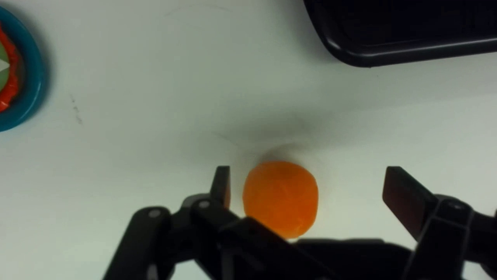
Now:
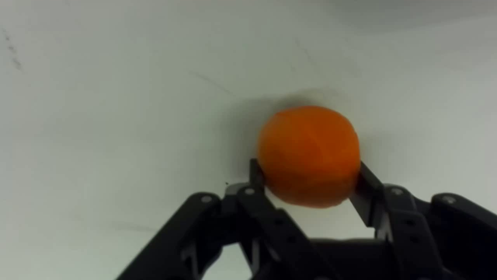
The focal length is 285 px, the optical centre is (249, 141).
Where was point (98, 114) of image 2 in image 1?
[139, 162]
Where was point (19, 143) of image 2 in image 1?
[74, 182]
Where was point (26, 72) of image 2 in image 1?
[85, 128]
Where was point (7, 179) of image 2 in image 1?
[62, 209]
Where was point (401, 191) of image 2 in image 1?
on the gripper
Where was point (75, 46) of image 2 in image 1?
[125, 110]
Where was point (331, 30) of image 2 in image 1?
[319, 107]
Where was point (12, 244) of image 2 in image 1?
[61, 261]
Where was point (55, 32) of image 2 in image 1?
[110, 99]
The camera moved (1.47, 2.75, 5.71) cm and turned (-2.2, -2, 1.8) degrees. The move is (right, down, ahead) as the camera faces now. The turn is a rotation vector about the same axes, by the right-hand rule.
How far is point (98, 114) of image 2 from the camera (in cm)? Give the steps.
Match in image 1: (139, 162)
Lens distortion: small
Corrected for the turn = (139, 162) rotated by (2.2, 2, -1.8) degrees = (151, 154)
Shift in x = 151 - 98 = 53 px
Pixels from centre = 151 - 249 = -98 px
Depth = (focal length * move right - pixels from centre * move ahead) / shift = (285 * 1.47 - (-98) * 5.71) / 53 = (418.95 - (-559.58)) / 53 = 978.53 / 53 = 18.5 cm
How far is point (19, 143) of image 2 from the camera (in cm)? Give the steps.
Match in image 1: (74, 182)
Lens distortion: small
Corrected for the turn = (74, 182) rotated by (2.2, 2, -1.8) degrees = (89, 175)
Shift in x = 89 - 19 = 70 px
Pixels from centre = 89 - 249 = -160 px
Depth = (focal length * move right - pixels from centre * move ahead) / shift = (285 * 1.47 - (-160) * 5.71) / 70 = (418.95 - (-913.6)) / 70 = 1332.55 / 70 = 19.0 cm
